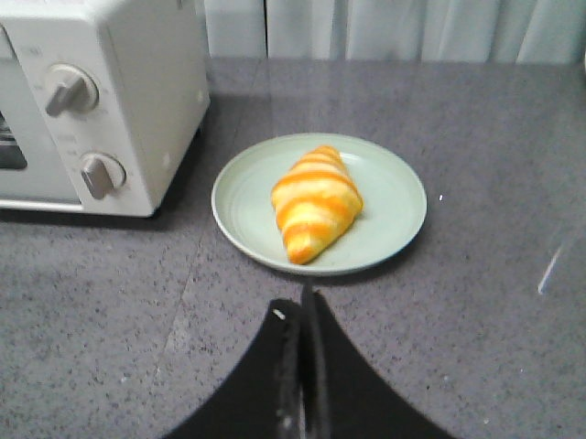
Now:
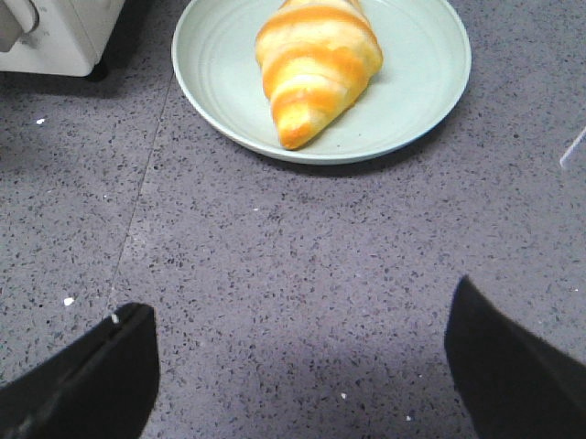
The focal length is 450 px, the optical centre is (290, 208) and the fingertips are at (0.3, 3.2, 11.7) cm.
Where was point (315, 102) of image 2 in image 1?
[314, 232]
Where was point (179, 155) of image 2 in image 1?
[212, 271]
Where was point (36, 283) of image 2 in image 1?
[99, 366]
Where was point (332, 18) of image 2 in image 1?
[325, 178]
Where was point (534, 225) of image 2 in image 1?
[485, 321]
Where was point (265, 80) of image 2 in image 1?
[278, 217]
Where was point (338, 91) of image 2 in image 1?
[330, 224]
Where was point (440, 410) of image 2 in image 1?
out of view
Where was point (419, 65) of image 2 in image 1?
[390, 207]
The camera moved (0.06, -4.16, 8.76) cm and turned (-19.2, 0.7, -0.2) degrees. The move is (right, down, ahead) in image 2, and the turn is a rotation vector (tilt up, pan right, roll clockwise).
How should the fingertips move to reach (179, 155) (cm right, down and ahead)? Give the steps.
Match in image 1: (212, 271)
Lens distortion: small
Without the rotation = (212, 271) rotated by (19.2, -0.7, 0.2) degrees = (206, 118)
Disparity in y = 118 - 155 = -37 px
Pixels from centre = 118 - 208 = -90 px
Depth = (focal length · move down - pixels from centre · move ahead) / disparity = (450 · (-4.16) - (-90) · 8.76) / (-37) = (-1872 - (-788.4)) / (-37) = -1083.6 / (-37) = 29.3 cm
Right of the camera = (x - centre x) · depth / focal length = (179 - 290) · 29.3 / 450 = -7.2 cm
Down from the camera = (y - centre y) · depth / focal length = (155 - 208) · 29.3 / 450 = -3.5 cm
Offset = (right, down, depth) - fingertips = (-7.2, -3.5, 29.3) - (0.3, 3.2, 11.7) = (-7.5, -6.7, 17.6) cm
Would the fingertips close on that exact spot? no
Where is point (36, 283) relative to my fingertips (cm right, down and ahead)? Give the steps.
Match in image 1: (99, 366)
Lens distortion: small
Without the rotation = (99, 366) rotated by (19.2, -0.7, 0.2) degrees = (103, 209)
Disparity in y = 209 - 283 = -74 px
Pixels from centre = 209 - 208 = 1 px
Depth = (focal length · move down - pixels from centre · move ahead) / disparity = (450 · (-4.16) - 1 · 8.76) / (-74) = (-1872 - 8.76) / (-74) = -1880.76 / (-74) = 25.4 cm
Right of the camera = (x - centre x) · depth / focal length = (36 - 290) · 25.4 / 450 = -14.3 cm
Down from the camera = (y - centre y) · depth / focal length = (283 - 208) · 25.4 / 450 = 4.2 cm
Offset = (right, down, depth) - fingertips = (-14.3, 4.2, 25.4) - (0.3, 3.2, 11.7) = (-14.6, 1.0, 13.7) cm
Would the fingertips close on that exact spot? no
